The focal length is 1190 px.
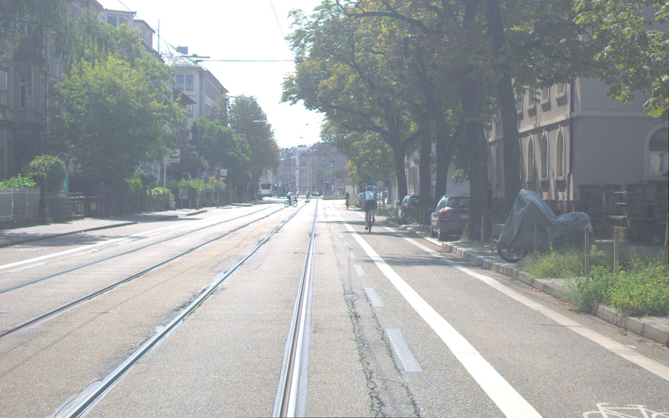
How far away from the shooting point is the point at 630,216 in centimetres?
3477

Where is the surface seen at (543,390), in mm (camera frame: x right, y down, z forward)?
(1685, 1473, 9533)

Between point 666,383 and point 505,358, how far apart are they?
1.62m

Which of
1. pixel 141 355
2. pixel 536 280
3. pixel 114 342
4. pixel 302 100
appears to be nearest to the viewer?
pixel 141 355

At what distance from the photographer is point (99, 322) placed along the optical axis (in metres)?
13.8

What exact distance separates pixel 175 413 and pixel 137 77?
58730 mm

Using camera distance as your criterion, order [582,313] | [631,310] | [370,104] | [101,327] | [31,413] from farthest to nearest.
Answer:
[370,104] > [582,313] > [631,310] > [101,327] > [31,413]

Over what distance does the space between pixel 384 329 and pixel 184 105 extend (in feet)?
193

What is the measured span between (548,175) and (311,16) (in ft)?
39.8

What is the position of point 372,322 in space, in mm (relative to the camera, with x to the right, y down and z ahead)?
(475, 1387, 14110)

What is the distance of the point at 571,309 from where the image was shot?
17.0 meters

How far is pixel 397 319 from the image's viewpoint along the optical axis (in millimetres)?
14572

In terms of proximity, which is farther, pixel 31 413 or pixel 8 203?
pixel 8 203

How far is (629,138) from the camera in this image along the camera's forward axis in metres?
40.2

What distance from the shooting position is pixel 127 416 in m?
8.02

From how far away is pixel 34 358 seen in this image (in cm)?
1078

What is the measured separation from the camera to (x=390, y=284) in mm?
20319

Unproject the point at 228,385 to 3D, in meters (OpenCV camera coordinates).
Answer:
(-0.82, 1.42, 9.45)

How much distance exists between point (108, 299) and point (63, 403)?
7999mm

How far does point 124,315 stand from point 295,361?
4.21m

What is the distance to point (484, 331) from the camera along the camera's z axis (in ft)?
44.5

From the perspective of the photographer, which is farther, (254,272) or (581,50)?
(581,50)
